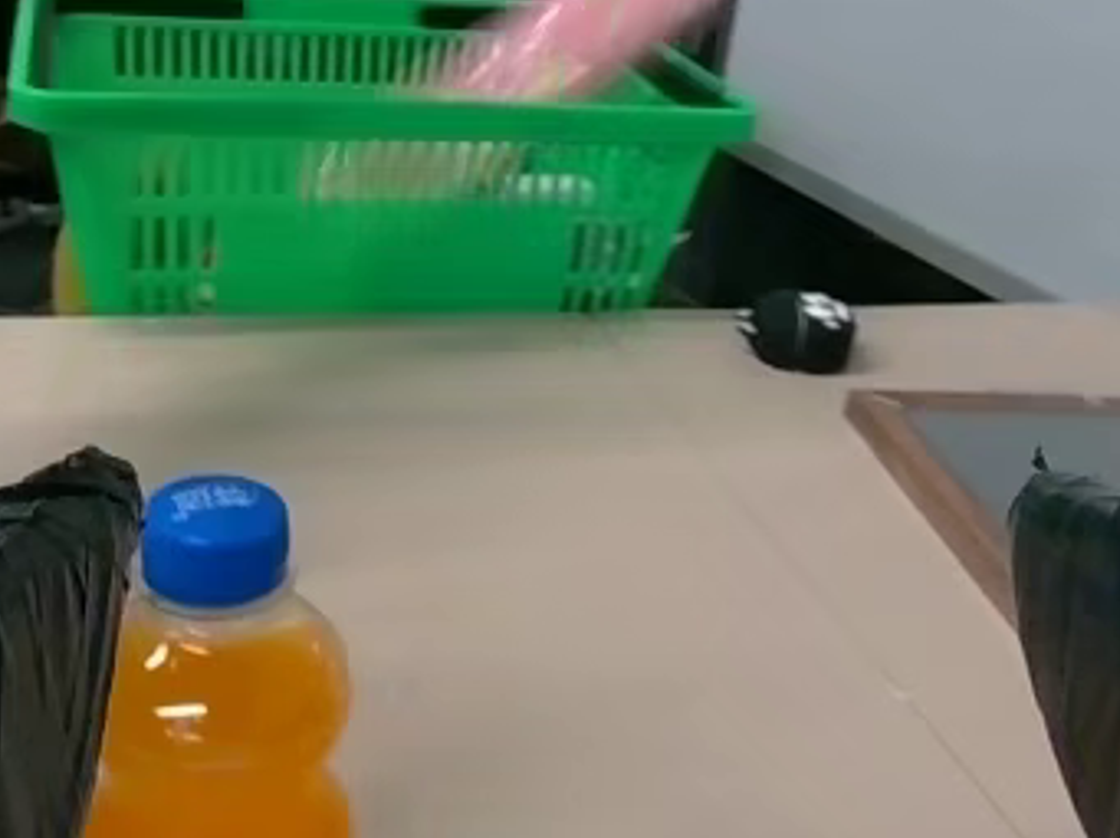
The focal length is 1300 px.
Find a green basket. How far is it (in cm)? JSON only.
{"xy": [251, 165], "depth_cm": 60.4}
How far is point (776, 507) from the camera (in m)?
0.529
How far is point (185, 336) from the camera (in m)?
0.642
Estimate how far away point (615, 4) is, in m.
0.669
